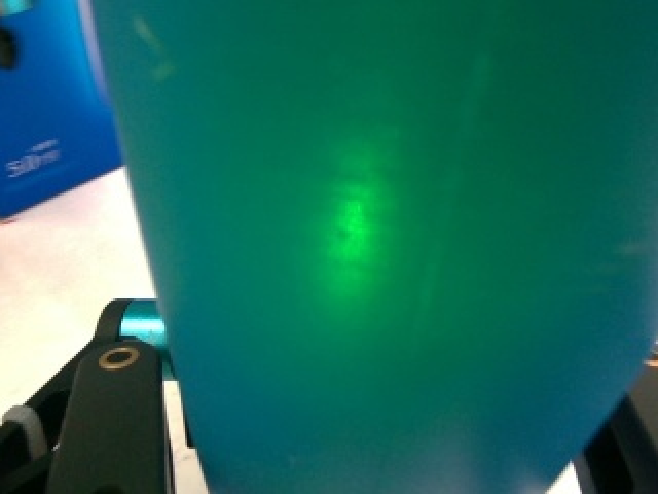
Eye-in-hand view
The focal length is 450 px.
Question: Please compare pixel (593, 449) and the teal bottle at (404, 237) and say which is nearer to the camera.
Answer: the teal bottle at (404, 237)

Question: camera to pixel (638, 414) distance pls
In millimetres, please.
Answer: 67 mm

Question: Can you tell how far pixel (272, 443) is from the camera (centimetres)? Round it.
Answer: 7 cm

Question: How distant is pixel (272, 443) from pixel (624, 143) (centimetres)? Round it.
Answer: 6 cm

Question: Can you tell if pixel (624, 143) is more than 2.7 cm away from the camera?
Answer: yes

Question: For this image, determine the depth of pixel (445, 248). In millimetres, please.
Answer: 46 mm

